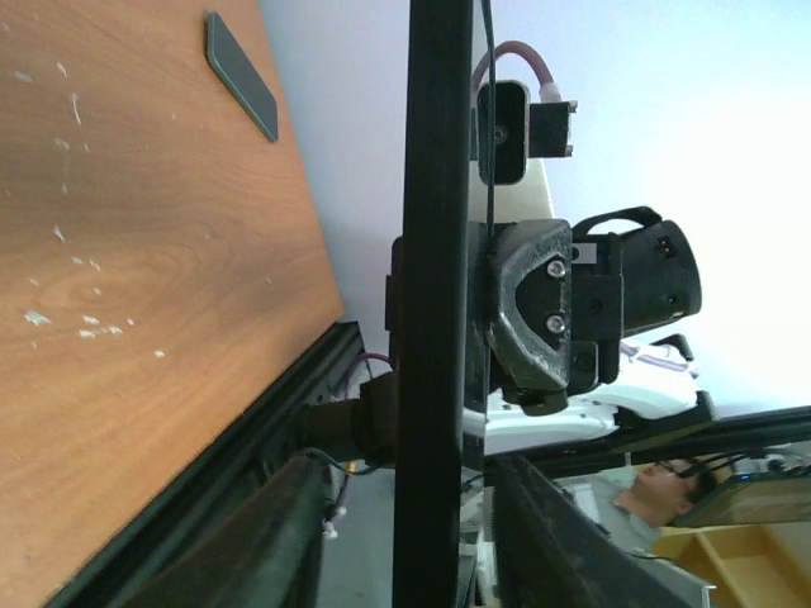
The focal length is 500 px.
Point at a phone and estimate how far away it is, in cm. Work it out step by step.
Location: (229, 62)
Endpoints: (206, 27), (278, 136)
Apparent size = sqrt((278 - 206)^2 + (136 - 27)^2) = 131 px
Actual size: about 14.8 cm
Distance from the camera = focal length * actual size / apparent size = 500 * 14.8 / 131 = 56.5 cm
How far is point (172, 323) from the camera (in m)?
0.360
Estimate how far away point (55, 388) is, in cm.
25.6
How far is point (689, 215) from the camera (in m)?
0.708
